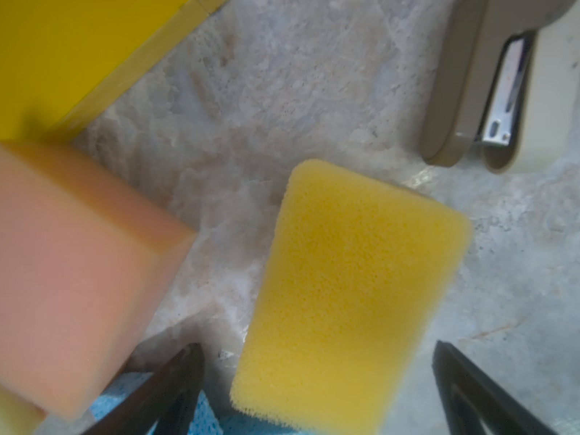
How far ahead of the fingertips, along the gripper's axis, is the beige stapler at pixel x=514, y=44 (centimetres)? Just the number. 2.8
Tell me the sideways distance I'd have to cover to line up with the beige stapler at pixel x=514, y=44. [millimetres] right: 63
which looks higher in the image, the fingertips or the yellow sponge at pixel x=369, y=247 The yellow sponge at pixel x=369, y=247.
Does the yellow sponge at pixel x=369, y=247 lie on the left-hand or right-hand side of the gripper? right
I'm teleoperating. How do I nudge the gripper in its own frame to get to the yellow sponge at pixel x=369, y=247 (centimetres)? right: 2.0, up: 3.9, forward: 1.3
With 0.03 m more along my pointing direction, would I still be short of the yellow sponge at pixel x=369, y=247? No.
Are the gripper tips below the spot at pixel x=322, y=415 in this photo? No.
